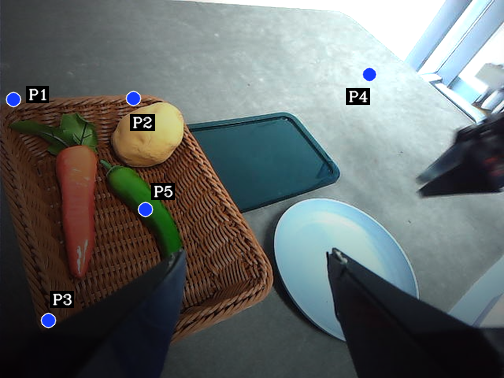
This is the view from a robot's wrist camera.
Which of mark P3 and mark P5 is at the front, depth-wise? Looking at mark P3 and mark P5, what sits nearer the lens is mark P3.
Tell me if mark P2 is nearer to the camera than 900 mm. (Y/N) Y
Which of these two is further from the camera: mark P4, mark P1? Of mark P4 and mark P1, the more distant from the viewpoint is mark P4.
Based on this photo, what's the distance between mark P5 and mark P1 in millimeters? Between mark P5 and mark P1, the distance is 246 mm.
